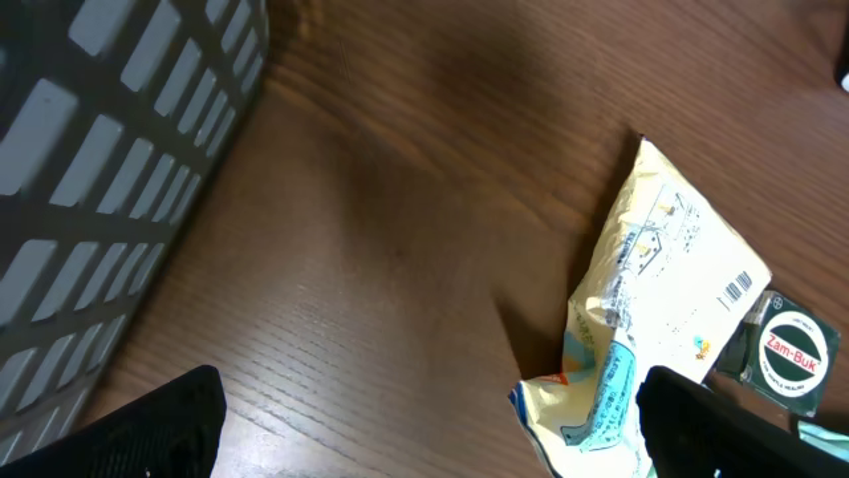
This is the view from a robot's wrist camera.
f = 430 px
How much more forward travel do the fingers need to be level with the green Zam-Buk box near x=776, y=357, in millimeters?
about 145 mm

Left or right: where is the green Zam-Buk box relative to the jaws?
right

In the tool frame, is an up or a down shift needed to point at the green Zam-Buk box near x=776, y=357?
down

